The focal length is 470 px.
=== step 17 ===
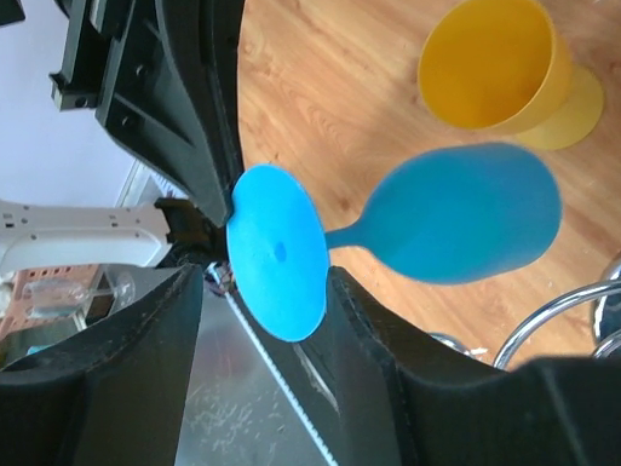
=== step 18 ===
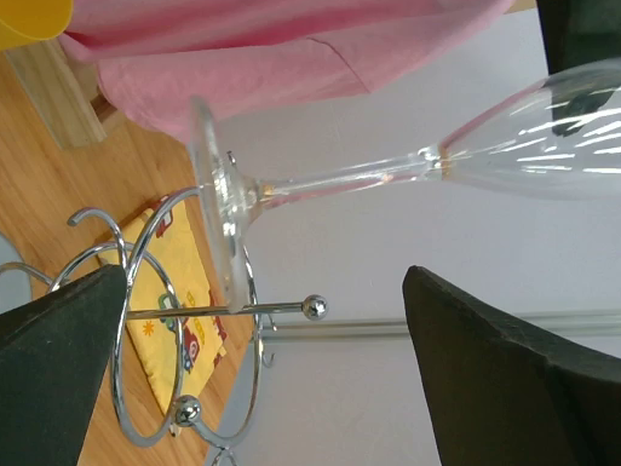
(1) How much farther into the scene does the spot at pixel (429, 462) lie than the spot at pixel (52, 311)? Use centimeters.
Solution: ~61.4 cm
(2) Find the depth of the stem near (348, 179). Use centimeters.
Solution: ~15.9 cm
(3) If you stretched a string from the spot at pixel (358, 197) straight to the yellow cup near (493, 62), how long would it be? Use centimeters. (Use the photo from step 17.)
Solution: ~23.2 cm
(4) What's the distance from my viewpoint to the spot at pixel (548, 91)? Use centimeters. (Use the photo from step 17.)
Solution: ~27.8 cm
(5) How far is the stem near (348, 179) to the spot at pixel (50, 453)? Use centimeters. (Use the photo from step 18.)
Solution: ~11.2 cm
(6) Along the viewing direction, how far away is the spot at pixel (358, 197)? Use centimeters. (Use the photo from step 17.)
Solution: ~55.1 cm
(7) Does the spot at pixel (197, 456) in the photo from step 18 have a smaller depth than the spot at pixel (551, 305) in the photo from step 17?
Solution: Nope
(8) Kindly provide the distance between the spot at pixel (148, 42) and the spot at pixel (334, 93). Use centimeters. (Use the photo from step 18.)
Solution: ~18.9 cm
